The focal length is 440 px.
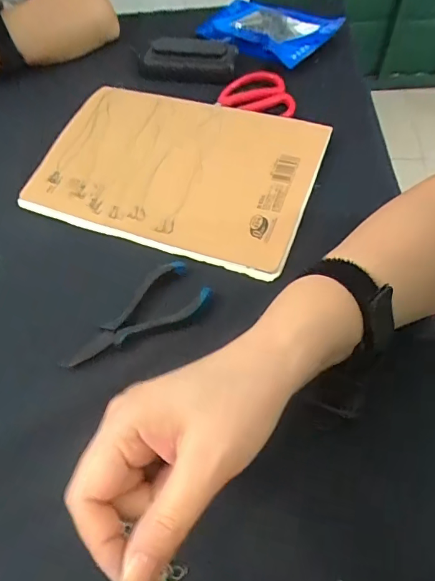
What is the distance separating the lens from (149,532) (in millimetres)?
182

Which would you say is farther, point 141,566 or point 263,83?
point 263,83

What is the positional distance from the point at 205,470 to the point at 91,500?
52 mm

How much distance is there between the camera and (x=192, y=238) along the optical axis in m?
0.393

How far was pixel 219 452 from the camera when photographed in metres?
0.189

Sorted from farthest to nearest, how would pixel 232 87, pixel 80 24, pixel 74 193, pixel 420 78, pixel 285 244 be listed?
pixel 420 78, pixel 80 24, pixel 232 87, pixel 74 193, pixel 285 244

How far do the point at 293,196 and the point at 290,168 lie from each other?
34 mm

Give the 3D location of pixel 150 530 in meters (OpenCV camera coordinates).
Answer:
(-0.028, 0.102, 0.182)

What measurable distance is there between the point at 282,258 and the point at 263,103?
0.651 feet

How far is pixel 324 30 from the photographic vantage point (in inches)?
21.53

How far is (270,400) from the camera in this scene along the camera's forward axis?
0.205 meters

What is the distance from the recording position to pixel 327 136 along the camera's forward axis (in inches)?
17.82

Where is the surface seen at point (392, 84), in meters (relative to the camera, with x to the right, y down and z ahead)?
(0.636, -0.749, 1.687)

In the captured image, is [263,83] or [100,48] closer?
[263,83]

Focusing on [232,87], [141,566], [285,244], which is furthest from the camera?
[232,87]

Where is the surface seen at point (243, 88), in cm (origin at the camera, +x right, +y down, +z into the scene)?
(2.9, -22.2, 50.1)

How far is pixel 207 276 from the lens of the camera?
37.5 cm

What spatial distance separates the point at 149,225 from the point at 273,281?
0.126 m

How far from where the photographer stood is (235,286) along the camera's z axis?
1.218 ft

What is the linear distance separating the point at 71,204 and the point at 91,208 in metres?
0.019

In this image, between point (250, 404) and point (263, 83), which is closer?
point (250, 404)

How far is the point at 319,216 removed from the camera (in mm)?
410

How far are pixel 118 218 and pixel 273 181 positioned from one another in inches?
5.89
